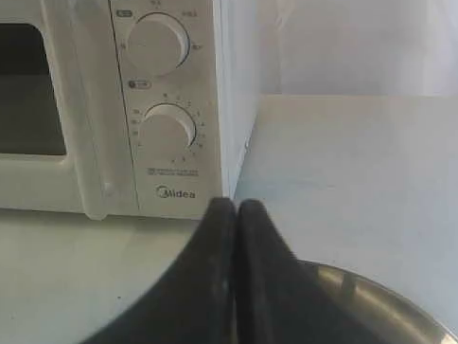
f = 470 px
### how far left or right do the fingers have to go to be in line with the tall handle at (76, 101)
Answer in m. Use signs: + is right.
-0.123

### How far ahead along the tool axis is the tall handle at (76, 101) from the TCP, in m?
0.250

